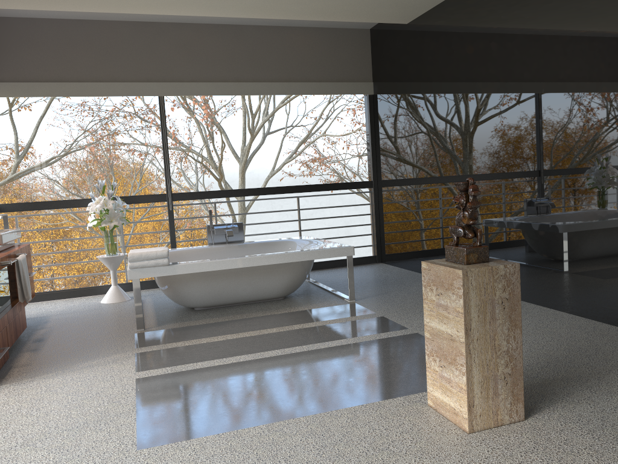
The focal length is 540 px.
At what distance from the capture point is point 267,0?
4.90 meters

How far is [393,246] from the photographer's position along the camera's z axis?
6.69 m

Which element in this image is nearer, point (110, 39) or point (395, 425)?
point (395, 425)

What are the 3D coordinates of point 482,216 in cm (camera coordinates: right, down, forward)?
(160, -9, 492)

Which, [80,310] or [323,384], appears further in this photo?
[80,310]

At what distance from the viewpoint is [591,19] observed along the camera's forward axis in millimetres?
3610

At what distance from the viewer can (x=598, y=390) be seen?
2.61 m

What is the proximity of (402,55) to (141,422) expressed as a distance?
4896mm

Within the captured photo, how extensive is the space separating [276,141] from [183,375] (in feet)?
18.5

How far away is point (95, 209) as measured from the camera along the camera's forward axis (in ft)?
17.9

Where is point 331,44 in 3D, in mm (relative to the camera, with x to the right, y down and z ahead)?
(281, -2261, 6647)

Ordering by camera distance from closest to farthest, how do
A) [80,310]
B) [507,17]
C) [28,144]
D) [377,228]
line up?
1. [507,17]
2. [80,310]
3. [377,228]
4. [28,144]

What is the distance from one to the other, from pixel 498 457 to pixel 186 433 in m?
1.33

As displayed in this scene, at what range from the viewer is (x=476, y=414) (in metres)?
2.26

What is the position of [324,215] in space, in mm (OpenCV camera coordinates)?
(246, -170, 8565)

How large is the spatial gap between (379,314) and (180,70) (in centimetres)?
366

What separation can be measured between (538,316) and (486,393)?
198 cm

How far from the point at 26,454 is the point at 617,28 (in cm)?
407

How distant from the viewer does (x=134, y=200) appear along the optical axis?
605cm

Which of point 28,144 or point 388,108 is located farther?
point 28,144

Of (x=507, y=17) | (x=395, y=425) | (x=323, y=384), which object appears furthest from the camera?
(x=507, y=17)

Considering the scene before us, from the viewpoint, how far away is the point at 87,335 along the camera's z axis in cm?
426

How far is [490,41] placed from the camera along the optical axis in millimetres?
4613
